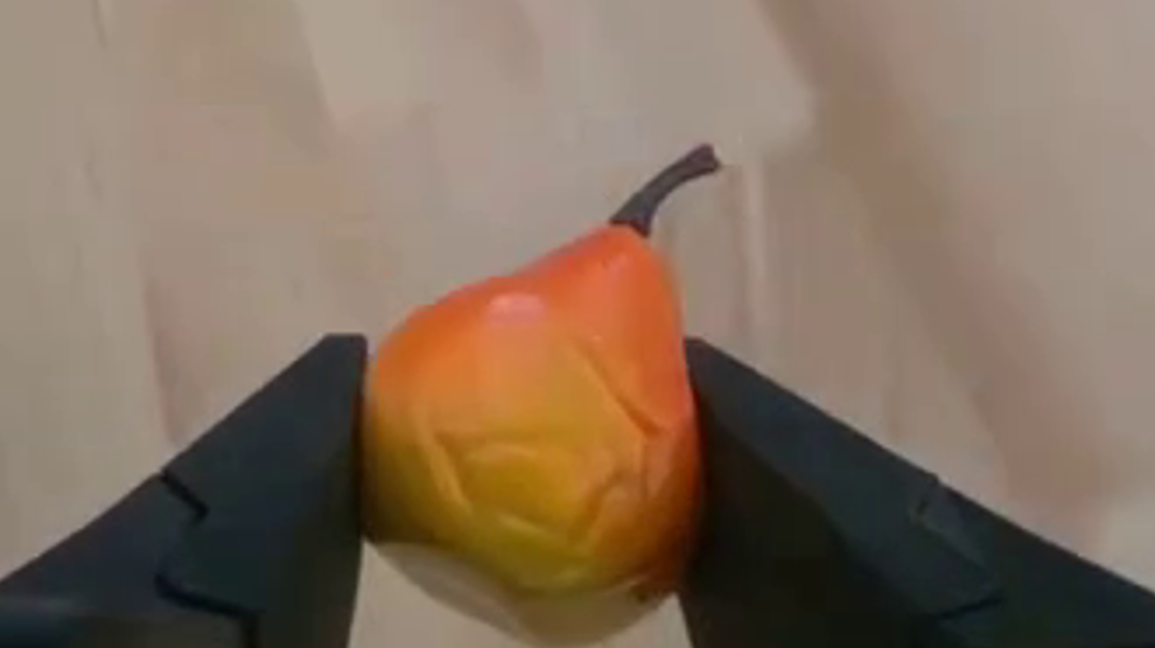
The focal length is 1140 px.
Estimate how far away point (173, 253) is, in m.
0.234
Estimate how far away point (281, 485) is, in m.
0.073
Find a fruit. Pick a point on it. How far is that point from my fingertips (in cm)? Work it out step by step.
Where the fingertips would meet: pixel (533, 377), depth ≈ 10.9 cm
Fruit: pixel (530, 422), depth ≈ 8.3 cm
Forward = object depth − fingertip depth = 8.3 − 10.9 = -2.6 cm
Right of the fingertips ≈ -0.3 cm
Down from the fingertips ≈ -0.1 cm
Total distance = √(forward² + right² + down²) = √((-2.6)² + (-0.3)² + (-0.1)²) = 2.6 cm
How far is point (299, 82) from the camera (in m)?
0.246
